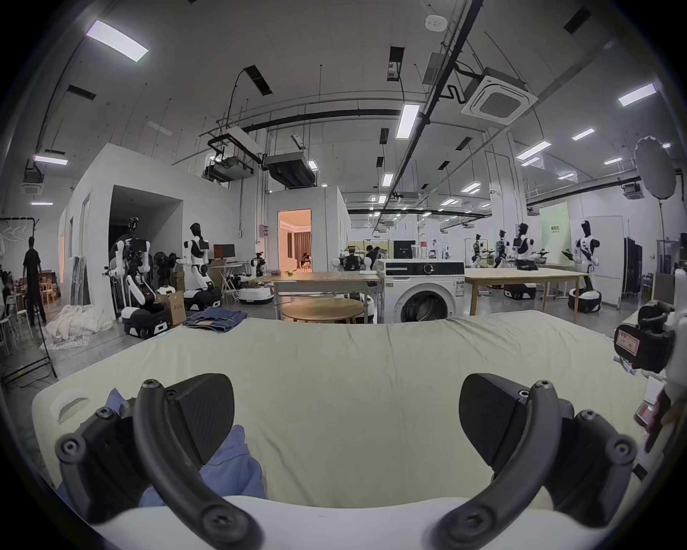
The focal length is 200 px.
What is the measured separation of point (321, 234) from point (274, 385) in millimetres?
6048

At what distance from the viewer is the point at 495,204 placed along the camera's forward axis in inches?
205.33

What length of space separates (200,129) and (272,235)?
428.4 centimetres

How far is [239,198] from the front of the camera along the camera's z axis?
5484 millimetres

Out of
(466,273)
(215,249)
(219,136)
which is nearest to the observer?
(466,273)

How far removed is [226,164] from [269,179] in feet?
6.501

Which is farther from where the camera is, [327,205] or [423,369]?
[327,205]

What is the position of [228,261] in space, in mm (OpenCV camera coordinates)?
(-3119, -392, 4973)

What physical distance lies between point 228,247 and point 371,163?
6946 millimetres

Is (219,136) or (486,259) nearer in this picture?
(219,136)

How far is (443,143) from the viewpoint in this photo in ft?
20.258

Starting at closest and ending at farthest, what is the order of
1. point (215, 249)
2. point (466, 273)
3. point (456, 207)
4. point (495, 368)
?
point (495, 368) → point (466, 273) → point (215, 249) → point (456, 207)

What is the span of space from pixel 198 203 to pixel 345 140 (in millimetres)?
5482

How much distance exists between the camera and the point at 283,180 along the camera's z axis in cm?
530.5

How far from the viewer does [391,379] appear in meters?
0.477

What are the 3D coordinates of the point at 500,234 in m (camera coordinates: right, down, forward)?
(4.083, -1.077, 4.236)

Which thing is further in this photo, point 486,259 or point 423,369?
point 486,259

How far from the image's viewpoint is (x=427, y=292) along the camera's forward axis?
51.11 inches

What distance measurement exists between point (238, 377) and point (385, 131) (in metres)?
7.837

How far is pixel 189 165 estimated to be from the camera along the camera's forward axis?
4.433m

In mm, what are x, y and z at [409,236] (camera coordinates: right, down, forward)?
(2580, -1559, 7695)

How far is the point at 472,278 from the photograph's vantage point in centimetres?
124.3

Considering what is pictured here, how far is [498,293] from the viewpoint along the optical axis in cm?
377.1
